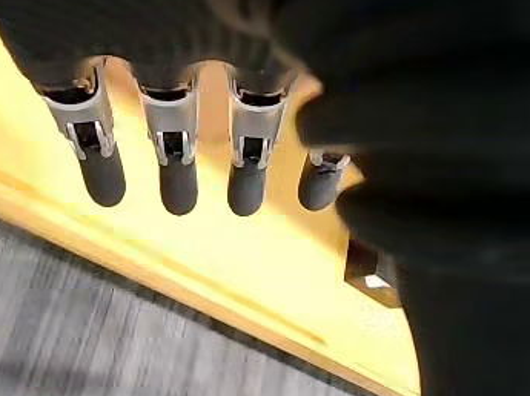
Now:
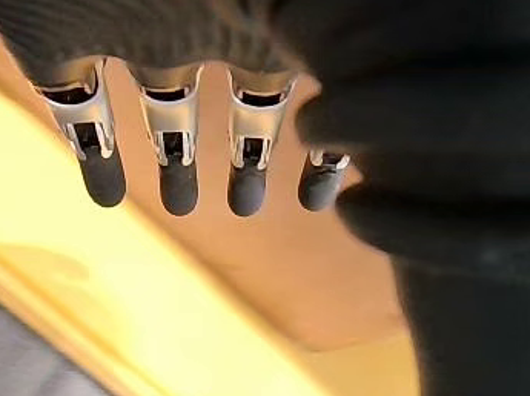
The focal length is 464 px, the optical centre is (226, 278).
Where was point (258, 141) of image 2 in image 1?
on the gripper
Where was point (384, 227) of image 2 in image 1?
on the gripper
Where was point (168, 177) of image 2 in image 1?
on the gripper
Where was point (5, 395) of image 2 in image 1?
out of view
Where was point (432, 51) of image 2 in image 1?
on the gripper
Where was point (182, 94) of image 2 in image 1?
on the gripper
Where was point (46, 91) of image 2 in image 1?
on the gripper
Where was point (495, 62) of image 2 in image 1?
on the gripper
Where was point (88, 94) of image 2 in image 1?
on the gripper
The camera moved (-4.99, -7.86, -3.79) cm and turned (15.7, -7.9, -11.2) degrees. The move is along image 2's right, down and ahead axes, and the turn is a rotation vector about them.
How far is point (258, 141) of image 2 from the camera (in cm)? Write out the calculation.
Match in image 1: it moves with the camera, so can't triangulate
Depth by eye ≈ 14.5 cm
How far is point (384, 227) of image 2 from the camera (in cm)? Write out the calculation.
Match in image 1: it moves with the camera, so can't triangulate
Depth by eye ≈ 5.8 cm
